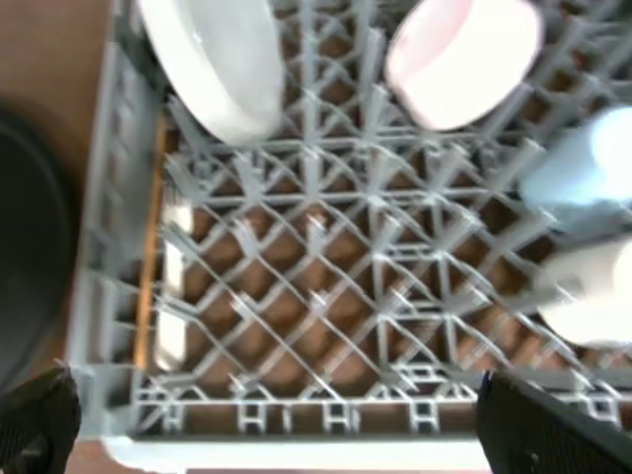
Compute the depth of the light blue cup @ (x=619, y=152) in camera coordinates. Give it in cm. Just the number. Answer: 30.2
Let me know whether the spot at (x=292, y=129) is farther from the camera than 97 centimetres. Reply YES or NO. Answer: NO
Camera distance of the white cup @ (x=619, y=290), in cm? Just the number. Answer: 28.5
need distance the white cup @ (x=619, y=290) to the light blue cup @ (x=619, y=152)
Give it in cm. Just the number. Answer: 9.3
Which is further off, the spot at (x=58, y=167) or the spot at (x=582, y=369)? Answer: spot at (x=58, y=167)
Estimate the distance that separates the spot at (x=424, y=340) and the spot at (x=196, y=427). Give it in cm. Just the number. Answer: 19.8
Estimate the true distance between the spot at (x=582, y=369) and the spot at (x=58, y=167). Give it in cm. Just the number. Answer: 50.6
